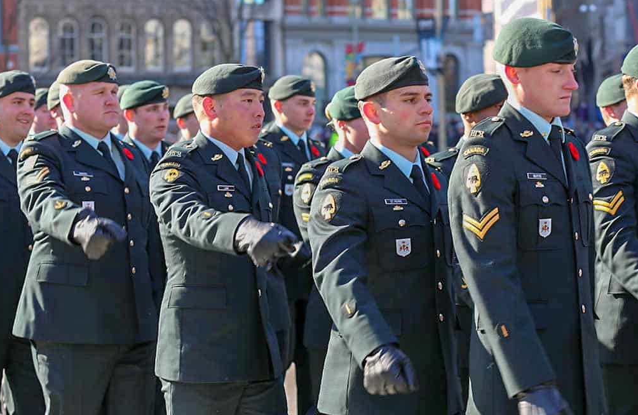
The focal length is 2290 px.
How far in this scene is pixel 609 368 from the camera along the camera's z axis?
34.5 ft

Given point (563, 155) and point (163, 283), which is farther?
point (163, 283)

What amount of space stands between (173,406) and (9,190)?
318cm

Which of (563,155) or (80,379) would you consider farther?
(80,379)

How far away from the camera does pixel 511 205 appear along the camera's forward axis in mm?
7959

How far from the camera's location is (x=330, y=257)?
8.56 metres

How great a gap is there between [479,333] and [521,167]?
1.99 feet

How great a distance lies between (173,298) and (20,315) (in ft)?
5.16

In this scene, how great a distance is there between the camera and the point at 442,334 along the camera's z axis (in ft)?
29.2

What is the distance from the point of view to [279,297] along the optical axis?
11.5 meters

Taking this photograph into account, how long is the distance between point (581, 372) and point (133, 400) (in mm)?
3745

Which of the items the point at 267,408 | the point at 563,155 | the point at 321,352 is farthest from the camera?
the point at 321,352

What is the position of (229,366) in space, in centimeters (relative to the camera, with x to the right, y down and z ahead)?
(-39, 69, 990)

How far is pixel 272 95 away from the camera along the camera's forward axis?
1727cm

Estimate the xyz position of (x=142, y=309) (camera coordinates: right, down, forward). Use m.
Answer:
(-0.88, 0.51, 11.35)

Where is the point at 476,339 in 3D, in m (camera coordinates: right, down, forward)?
(0.56, 0.47, 8.16)

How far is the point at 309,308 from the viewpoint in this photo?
1240 cm

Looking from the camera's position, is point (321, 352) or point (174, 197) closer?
point (174, 197)

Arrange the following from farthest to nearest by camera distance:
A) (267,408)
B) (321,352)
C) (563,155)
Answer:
(321,352) → (267,408) → (563,155)

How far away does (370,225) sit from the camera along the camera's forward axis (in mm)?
8899

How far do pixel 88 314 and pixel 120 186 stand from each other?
0.87 metres

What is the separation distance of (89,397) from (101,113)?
1.56m

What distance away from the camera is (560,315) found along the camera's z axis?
26.5 feet
